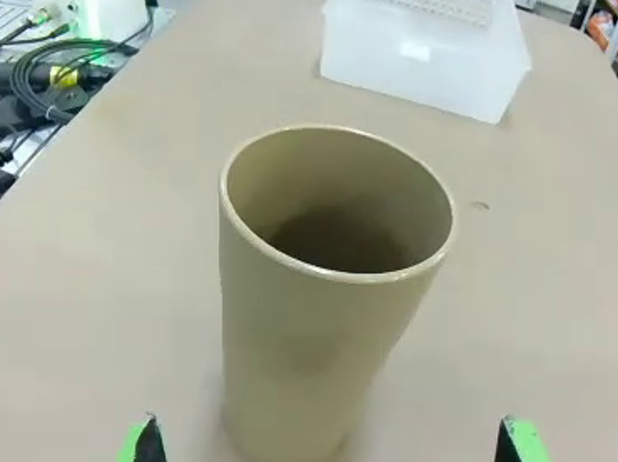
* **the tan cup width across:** 7.2 cm
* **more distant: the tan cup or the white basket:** the white basket
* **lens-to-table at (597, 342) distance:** 40.4 cm
